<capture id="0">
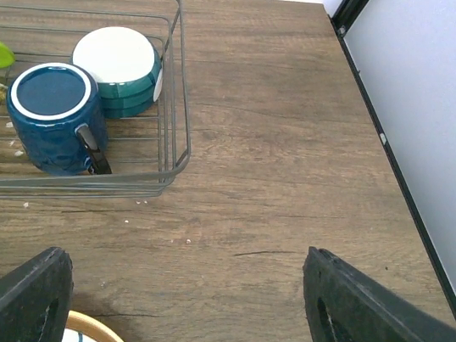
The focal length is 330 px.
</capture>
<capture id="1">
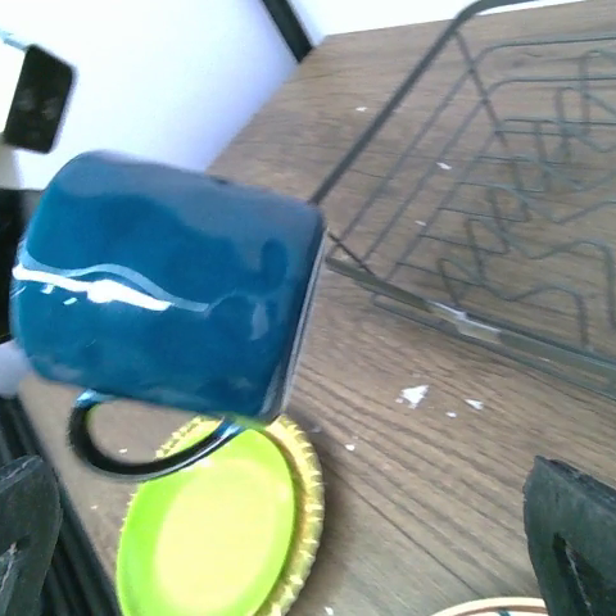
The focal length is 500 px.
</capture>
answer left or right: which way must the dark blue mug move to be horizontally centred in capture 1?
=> Right
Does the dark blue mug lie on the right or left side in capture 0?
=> Left
